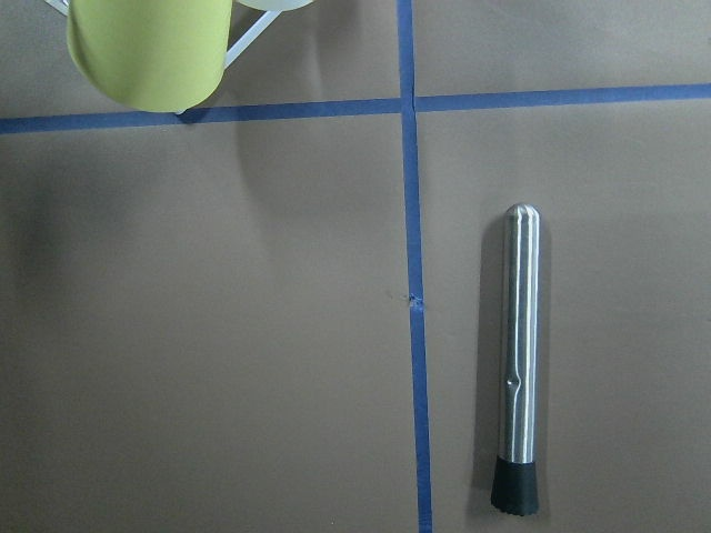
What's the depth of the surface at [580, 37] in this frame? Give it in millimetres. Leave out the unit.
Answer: 343
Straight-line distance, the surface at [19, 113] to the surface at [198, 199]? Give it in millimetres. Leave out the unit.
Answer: 130
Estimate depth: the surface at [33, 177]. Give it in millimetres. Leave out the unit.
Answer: 346
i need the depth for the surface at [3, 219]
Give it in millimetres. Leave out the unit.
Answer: 349
